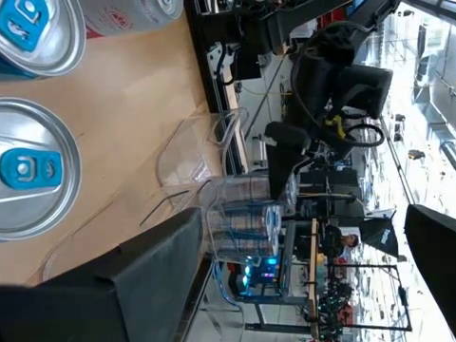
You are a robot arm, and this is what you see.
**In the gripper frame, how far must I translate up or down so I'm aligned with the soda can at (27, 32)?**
2.5 in up.

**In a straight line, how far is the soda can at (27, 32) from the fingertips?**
4.9 in.

